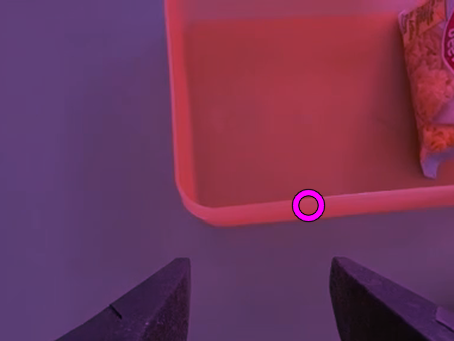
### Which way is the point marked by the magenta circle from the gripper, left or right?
right

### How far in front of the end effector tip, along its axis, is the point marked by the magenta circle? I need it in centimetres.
10.1

